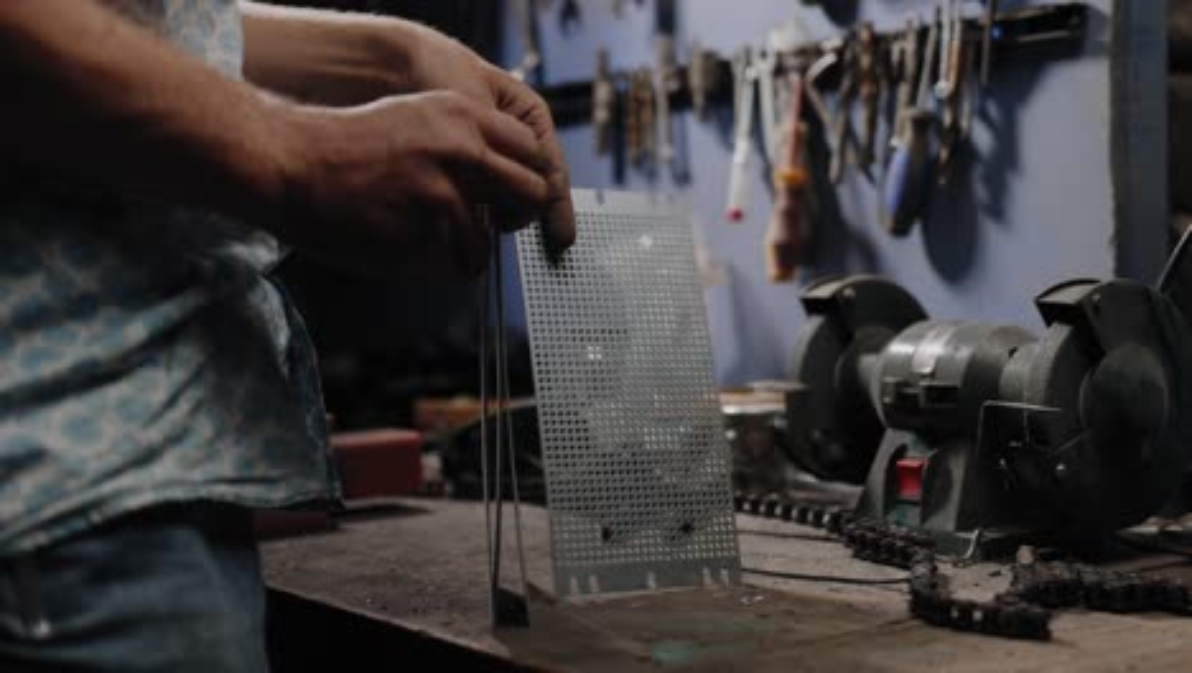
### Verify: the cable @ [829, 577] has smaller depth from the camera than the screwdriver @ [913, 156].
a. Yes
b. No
a.

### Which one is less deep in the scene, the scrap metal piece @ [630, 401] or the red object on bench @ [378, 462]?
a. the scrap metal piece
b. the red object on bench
a.

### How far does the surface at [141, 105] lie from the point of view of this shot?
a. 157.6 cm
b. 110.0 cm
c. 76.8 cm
b.

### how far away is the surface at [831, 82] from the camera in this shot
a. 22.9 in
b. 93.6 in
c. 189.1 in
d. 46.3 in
b.

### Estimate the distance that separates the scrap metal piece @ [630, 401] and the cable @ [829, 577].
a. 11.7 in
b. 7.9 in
b.

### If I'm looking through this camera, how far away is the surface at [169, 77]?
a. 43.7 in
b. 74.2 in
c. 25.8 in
a.

